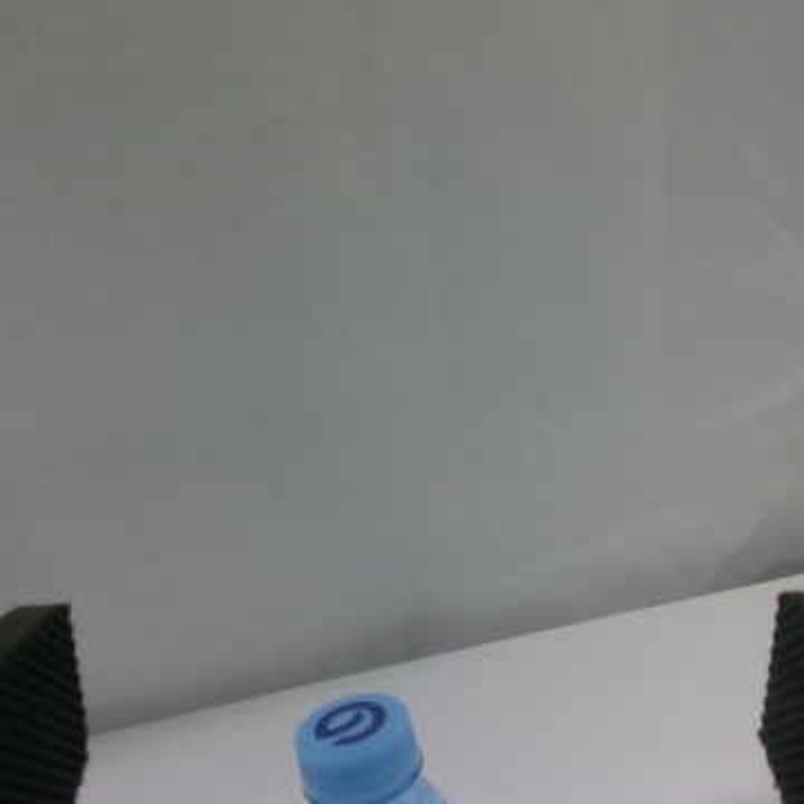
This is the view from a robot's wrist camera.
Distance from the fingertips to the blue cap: 15.9 centimeters.
